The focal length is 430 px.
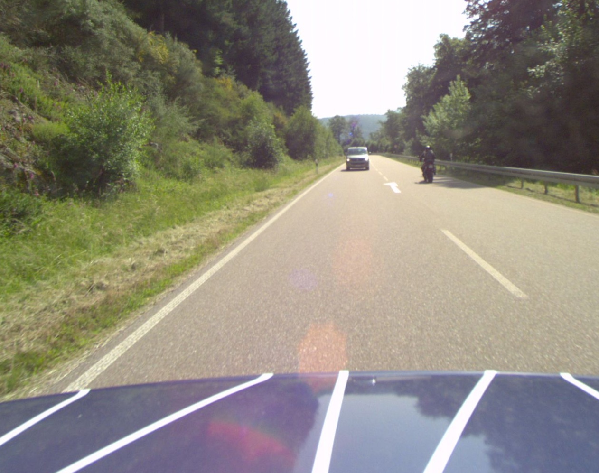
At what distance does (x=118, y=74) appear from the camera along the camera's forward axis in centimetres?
1890

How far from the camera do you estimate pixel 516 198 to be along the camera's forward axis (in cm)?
1341

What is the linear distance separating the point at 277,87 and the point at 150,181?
61.7 metres

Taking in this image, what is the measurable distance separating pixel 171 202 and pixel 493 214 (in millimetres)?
8669

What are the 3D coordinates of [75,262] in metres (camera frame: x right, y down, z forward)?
(-3.37, 0.33, 7.20)

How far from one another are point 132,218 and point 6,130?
5.15 m

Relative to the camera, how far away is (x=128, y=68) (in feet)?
66.9

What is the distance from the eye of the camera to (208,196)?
46.6 feet

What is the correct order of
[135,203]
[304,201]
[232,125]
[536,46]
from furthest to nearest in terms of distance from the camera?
1. [232,125]
2. [536,46]
3. [304,201]
4. [135,203]

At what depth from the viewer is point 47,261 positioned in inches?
256

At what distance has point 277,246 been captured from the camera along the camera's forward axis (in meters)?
8.06

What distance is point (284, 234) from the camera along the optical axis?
30.6ft

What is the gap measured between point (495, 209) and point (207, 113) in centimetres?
2038

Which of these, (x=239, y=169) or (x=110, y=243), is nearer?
(x=110, y=243)

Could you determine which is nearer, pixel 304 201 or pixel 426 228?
pixel 426 228

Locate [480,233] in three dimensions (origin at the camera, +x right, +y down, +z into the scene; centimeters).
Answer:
(358, -6, 832)

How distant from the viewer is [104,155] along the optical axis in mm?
11950

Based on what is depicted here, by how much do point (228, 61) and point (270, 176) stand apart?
116 feet

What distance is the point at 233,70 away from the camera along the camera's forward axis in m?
55.2

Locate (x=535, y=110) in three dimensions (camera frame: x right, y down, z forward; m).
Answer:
(14.39, -7.53, 24.11)

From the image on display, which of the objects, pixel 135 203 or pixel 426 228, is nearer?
pixel 426 228

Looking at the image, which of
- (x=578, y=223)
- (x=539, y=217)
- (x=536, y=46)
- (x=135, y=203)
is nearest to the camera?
(x=578, y=223)

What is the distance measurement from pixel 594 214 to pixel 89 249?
1072 cm
